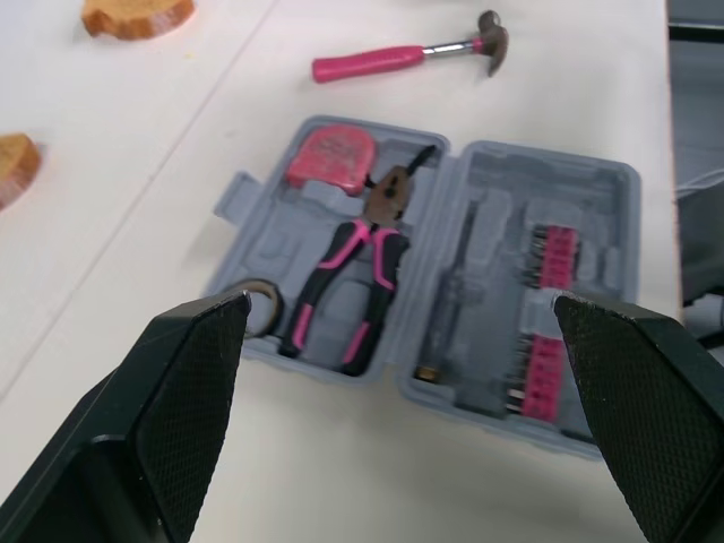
(1) From the camera, how far is the spot at pixel <660, 438> (mm)? Format: JSON
Solution: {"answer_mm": 67}
(2) how far away is the spot at pixel <328, 65> from the camera in this shot
In mm, please. Format: JSON
Solution: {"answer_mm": 402}
(3) In this picture, how far from the camera is the spot at pixel <587, 194> (mm)? Format: JSON
Solution: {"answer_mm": 308}
(4) Depth estimate for the spot at pixel <344, 292>, please. In mm, please. Format: JSON
Solution: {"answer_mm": 283}
